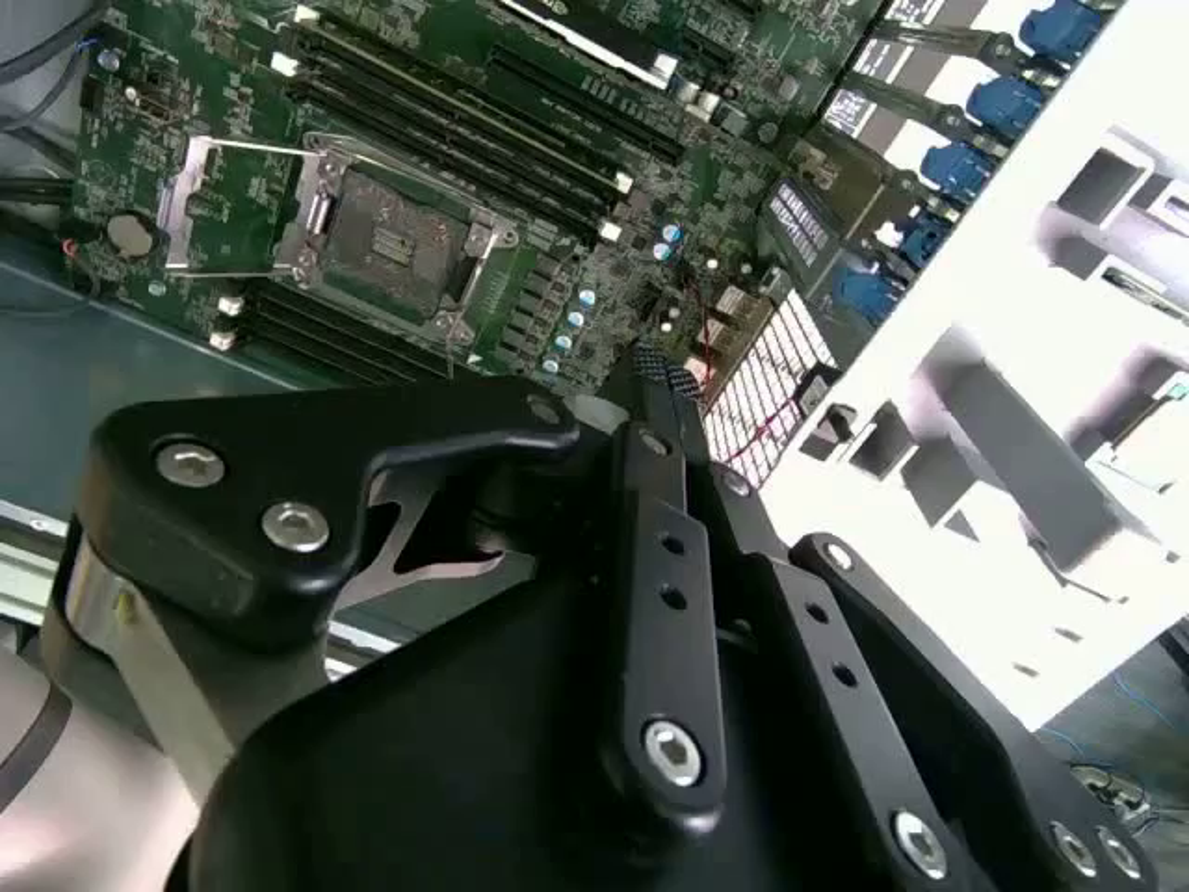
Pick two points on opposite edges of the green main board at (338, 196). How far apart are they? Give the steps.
True size ≈ 31.9 cm
Edges: (75, 196), (764, 196)
Size in the image = 764 − 75 = 689 px
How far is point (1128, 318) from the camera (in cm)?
36.6
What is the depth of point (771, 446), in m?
0.240
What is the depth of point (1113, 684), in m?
1.676
